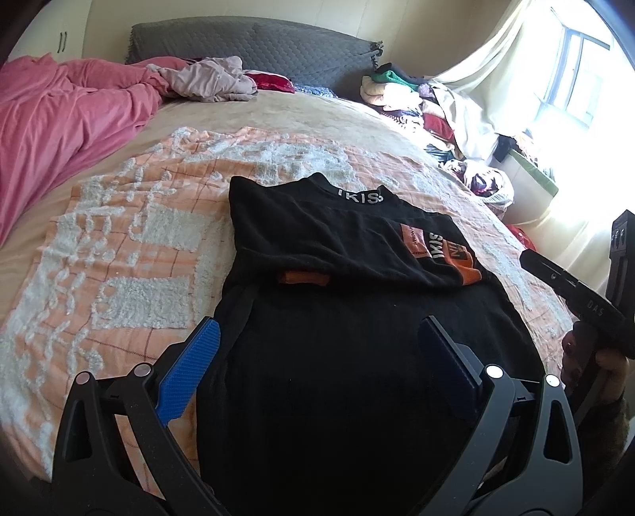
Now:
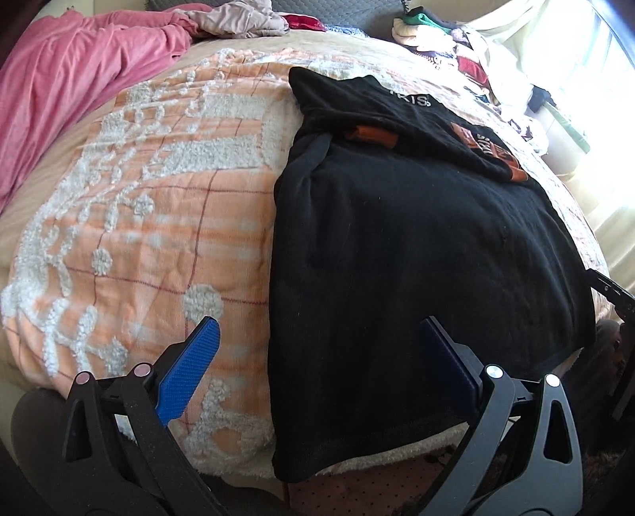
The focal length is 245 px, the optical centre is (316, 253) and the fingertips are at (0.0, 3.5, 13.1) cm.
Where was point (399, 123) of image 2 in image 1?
[331, 262]
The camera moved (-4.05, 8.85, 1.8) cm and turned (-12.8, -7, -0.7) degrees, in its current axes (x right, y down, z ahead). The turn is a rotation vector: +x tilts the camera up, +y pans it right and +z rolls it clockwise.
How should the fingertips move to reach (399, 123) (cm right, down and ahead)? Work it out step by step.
Match in image 1: (331, 262)
Lens distortion: too large to triangulate
Depth by eye ≈ 21.6 cm
Right of the camera ≈ 8.5 cm
Down from the camera ≈ -13.3 cm
From the fingertips = (right, down, depth) - fingertips = (8.5, -13.3, 21.6) - (0.0, 3.5, 13.1) = (8.5, -16.8, 8.5) cm
Between the fingers? no
